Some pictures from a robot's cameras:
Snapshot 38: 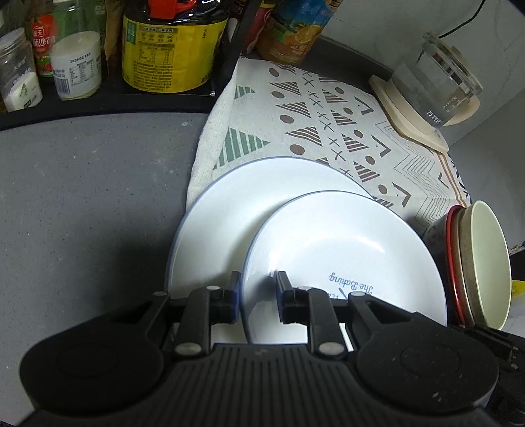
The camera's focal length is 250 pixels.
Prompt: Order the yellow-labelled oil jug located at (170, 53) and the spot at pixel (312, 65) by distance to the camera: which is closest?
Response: The yellow-labelled oil jug located at (170, 53).

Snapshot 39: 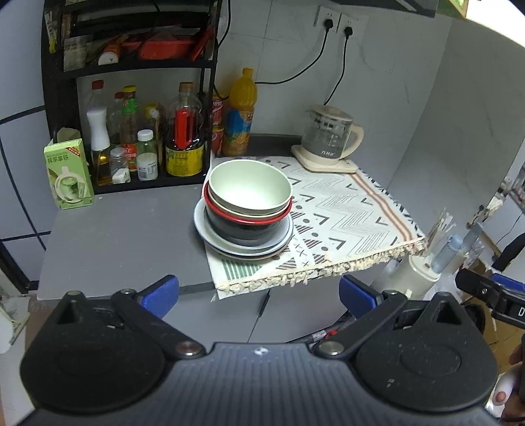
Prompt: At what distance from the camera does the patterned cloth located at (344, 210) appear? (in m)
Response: Approximately 0.666 m.

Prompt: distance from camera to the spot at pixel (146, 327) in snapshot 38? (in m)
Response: Approximately 0.066 m.

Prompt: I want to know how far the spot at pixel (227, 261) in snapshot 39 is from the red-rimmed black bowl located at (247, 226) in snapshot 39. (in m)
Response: Approximately 0.091 m.

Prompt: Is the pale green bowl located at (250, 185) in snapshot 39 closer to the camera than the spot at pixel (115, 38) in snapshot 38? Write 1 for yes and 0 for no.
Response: 0

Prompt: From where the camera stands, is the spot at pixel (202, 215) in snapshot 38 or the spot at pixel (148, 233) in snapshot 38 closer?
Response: The spot at pixel (202, 215) in snapshot 38.

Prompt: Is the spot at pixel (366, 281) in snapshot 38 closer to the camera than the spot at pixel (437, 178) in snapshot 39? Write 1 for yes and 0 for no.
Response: 1

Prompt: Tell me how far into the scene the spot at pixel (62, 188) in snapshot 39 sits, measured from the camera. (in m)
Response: Approximately 0.439 m.

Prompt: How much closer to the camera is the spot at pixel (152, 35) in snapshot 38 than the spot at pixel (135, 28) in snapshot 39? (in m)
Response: 0.263 m.

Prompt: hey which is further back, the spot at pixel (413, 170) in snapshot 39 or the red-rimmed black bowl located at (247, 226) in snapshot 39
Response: The spot at pixel (413, 170) in snapshot 39.

